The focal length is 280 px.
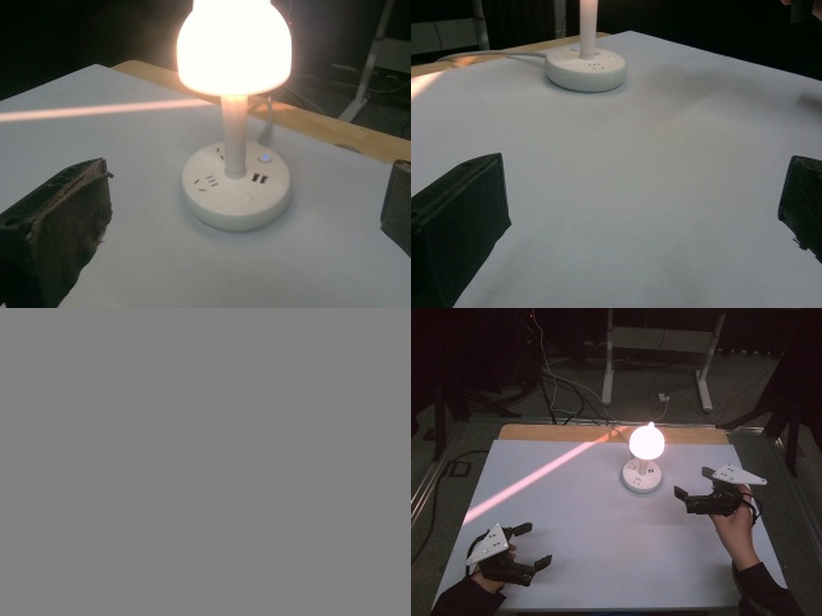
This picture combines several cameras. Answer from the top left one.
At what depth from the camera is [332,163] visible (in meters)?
0.34

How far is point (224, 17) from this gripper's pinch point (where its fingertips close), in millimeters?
124

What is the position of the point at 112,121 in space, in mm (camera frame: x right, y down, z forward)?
(-147, -52, 448)

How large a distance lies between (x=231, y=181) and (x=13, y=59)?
653mm

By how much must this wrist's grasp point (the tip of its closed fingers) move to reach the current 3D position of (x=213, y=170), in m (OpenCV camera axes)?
(-0.004, 0.011, 0.190)

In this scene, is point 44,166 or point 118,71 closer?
point 44,166

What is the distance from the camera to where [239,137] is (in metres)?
0.26

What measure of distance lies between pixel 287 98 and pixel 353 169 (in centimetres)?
164.1

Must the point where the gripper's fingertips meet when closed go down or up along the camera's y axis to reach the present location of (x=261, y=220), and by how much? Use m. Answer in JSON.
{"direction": "down", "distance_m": 0.056}

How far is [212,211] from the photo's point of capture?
261 millimetres

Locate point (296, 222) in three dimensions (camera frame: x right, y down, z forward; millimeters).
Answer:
(92, 70, 279)

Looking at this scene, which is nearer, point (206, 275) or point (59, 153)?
point (206, 275)

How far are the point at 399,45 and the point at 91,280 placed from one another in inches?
70.61

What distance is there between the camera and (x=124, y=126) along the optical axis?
0.43 metres

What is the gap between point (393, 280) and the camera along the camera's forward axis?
0.23 metres

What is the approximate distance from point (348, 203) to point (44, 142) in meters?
0.41

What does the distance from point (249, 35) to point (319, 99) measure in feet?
5.96

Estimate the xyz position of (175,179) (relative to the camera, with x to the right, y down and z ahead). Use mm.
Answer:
(-36, 30, 338)

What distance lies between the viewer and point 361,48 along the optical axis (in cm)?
182.4

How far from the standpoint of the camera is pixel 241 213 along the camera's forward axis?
10.06 inches

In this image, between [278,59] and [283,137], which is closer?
[278,59]

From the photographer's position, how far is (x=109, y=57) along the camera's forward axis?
0.83 meters

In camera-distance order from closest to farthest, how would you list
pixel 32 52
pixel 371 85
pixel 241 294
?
pixel 241 294 → pixel 32 52 → pixel 371 85

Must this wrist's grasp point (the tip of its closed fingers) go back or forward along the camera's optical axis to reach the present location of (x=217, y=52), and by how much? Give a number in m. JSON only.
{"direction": "forward", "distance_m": 0.080}

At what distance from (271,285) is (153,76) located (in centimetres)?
50.5

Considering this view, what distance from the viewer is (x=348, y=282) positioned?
0.747 ft

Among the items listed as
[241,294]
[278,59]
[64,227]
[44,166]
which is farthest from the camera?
[44,166]
